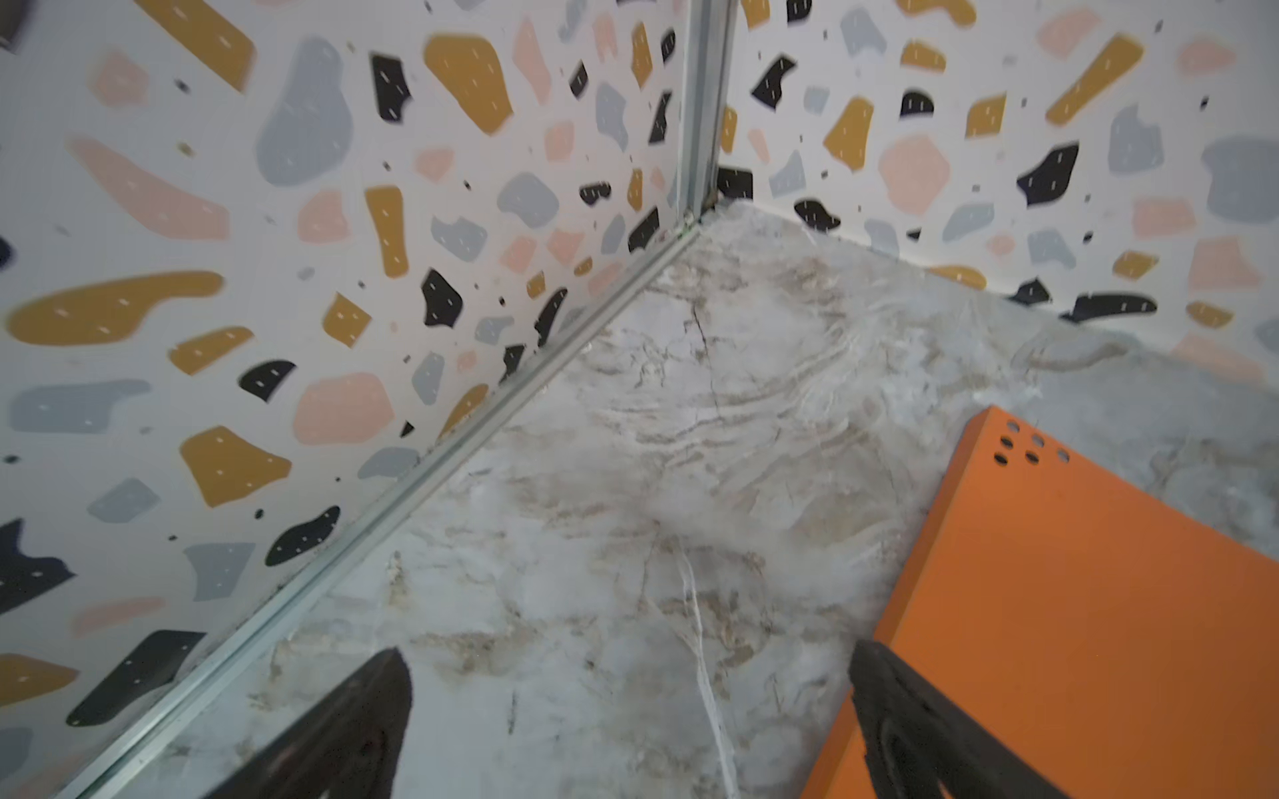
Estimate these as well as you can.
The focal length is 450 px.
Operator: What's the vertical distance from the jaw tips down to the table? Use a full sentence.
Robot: To bring its tips level with the table, the hand must descend 0.148 m.
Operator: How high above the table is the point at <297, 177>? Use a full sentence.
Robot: Measured up from the table, the point at <297, 177> is at 0.150 m.
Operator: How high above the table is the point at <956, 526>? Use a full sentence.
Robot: The point at <956, 526> is 0.020 m above the table.
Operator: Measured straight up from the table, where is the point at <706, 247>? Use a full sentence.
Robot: Relative to the table, the height of the point at <706, 247> is 0.000 m.
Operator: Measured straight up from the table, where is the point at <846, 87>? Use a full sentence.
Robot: Relative to the table, the height of the point at <846, 87> is 0.103 m.
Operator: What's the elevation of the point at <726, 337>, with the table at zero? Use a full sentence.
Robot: Measured up from the table, the point at <726, 337> is at 0.000 m.
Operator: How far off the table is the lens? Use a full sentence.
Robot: The camera is 0.254 m above the table.
